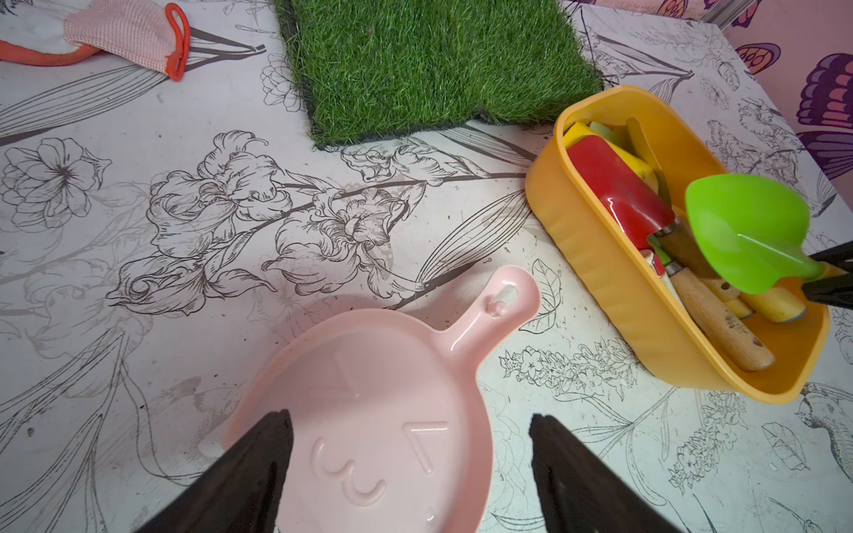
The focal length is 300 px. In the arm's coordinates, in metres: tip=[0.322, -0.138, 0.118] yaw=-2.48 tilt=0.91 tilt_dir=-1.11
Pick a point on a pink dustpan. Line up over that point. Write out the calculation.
Pink dustpan: at (368, 392)
Going straight down, the gripper lands at: (371, 417)
Gap right in the image ~ -0.003 m
Gap up in the image ~ 0.014 m
Image right, in the arm's axes = (cos(yaw), sin(yaw)) = (cos(-2.48), sin(-2.48)) = (-0.789, -0.614)
Image up, in the arm's axes = (-sin(yaw), cos(yaw)) = (0.614, -0.789)
Move = gap right * image right + gap up * image up = -0.003 * (-0.789, -0.614) + 0.014 * (0.614, -0.789) = (0.011, -0.009) m
New position = tip + move = (0.322, -0.138) + (0.011, -0.009) = (0.333, -0.147) m
Distance to move = sqrt(0.011**2 + (-0.009)**2) = 0.014 m
Lined up before the move (within 0.02 m)? 0.014 < 0.02, so yes
